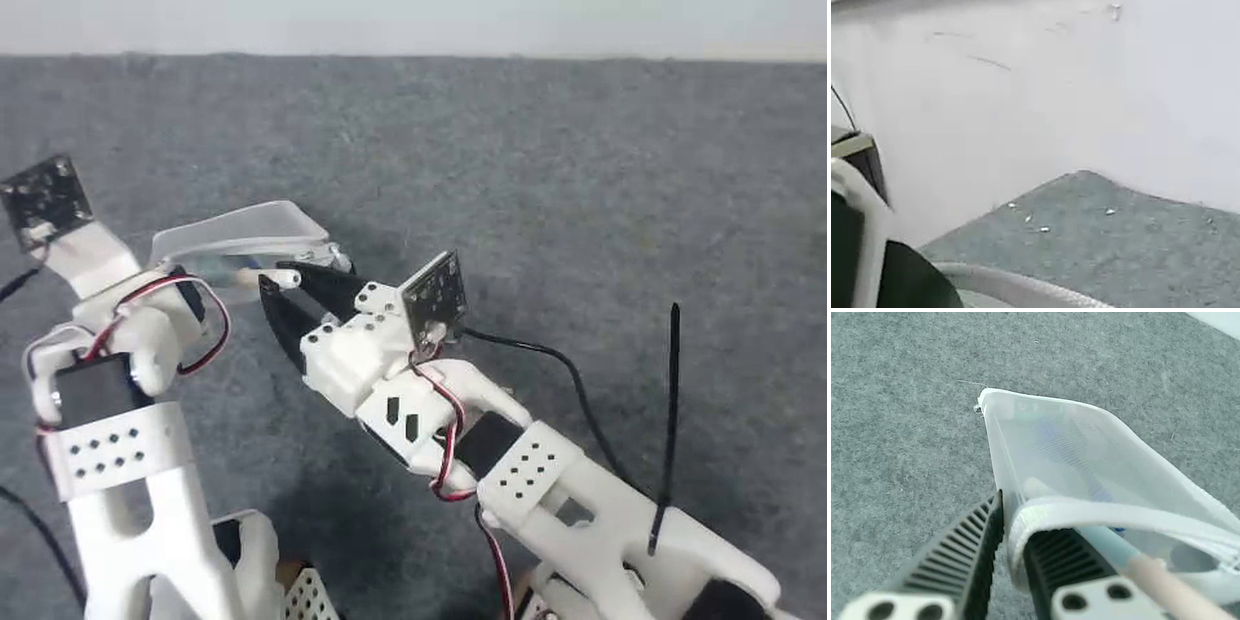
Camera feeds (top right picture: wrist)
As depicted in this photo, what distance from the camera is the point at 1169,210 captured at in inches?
21.91

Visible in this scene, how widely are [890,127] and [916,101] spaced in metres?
0.139

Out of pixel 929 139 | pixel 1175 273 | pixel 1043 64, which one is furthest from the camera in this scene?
pixel 929 139

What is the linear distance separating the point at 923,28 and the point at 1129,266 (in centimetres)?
50.4

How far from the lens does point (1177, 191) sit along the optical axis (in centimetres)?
59.3

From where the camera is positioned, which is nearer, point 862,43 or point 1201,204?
point 1201,204

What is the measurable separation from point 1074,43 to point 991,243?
0.211 meters

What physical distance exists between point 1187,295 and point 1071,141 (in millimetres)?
302

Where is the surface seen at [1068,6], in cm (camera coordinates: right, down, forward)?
(3.1, -13.8, 61.8)

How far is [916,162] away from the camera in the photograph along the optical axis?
107.0 cm

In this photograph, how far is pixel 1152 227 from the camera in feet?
1.752

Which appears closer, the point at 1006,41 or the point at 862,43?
the point at 1006,41

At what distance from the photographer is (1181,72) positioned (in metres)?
0.535

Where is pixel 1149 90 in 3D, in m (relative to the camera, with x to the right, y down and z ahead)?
(0.102, -0.057, 0.573)

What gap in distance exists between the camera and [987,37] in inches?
29.49

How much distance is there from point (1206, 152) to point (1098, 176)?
0.495ft

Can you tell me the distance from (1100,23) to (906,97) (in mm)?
478

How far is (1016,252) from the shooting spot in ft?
1.800

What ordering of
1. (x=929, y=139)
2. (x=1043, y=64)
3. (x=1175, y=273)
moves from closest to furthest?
(x=1175, y=273), (x=1043, y=64), (x=929, y=139)

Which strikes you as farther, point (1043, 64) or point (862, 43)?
point (862, 43)

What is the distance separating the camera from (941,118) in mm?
931

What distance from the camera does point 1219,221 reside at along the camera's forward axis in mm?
514

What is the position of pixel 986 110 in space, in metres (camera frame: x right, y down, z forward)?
(-0.062, -0.054, 0.821)
